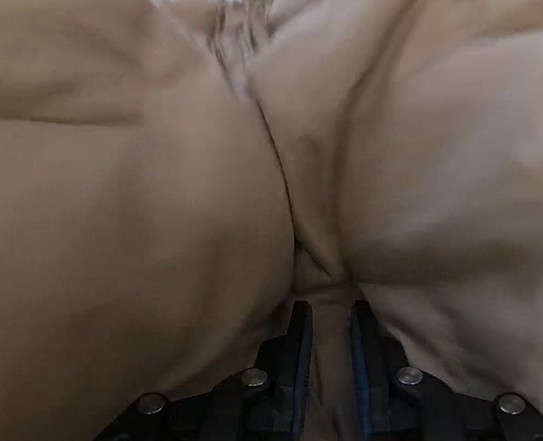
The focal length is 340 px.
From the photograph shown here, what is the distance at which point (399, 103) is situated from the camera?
0.096 m

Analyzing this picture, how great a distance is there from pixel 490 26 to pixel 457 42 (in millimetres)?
13

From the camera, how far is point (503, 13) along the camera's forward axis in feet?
0.241

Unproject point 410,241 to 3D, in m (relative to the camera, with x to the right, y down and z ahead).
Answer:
(0.042, 0.006, 0.096)

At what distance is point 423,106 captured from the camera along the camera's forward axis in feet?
0.296

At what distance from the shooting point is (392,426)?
6.0cm

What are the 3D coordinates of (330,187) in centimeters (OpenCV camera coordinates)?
(2.0, -1.2, 11.7)

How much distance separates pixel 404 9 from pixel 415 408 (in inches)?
4.72

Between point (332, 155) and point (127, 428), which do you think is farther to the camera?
point (332, 155)

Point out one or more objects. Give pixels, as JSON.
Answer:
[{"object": "jacket", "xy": [502, 155]}]

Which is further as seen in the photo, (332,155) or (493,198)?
(332,155)

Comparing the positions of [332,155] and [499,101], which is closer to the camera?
[499,101]

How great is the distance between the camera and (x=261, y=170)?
11.5cm

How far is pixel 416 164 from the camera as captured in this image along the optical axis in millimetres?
92

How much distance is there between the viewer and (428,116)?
0.292 ft

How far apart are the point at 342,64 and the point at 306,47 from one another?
20 mm

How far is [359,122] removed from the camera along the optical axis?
0.352 ft

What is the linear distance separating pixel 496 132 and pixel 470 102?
12 mm
